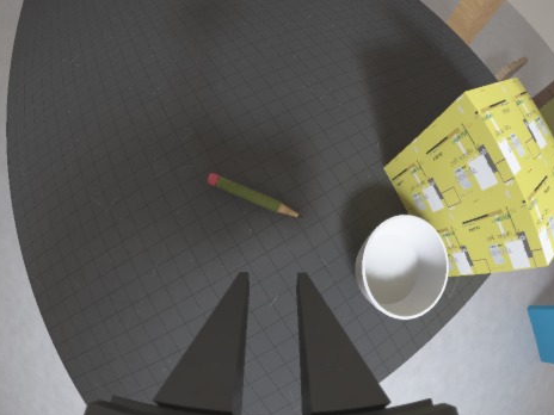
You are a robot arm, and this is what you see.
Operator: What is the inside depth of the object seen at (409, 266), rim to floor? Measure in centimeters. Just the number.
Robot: 3.4
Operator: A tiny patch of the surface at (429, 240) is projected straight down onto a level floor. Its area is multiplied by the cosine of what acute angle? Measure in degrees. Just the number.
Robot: 79
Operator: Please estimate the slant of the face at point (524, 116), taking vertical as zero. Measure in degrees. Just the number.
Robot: 90
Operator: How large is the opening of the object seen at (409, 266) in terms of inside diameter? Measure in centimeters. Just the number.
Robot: 7.8
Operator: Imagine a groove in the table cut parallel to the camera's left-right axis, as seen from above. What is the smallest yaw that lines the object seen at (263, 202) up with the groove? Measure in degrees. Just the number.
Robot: 23
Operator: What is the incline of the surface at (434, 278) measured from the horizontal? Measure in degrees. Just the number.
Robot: 78
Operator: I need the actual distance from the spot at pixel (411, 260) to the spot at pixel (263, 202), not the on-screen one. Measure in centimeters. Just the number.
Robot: 14.5
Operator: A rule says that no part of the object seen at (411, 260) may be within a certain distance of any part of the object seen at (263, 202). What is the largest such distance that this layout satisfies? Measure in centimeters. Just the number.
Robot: 5.4
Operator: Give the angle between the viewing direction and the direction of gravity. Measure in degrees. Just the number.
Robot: 15
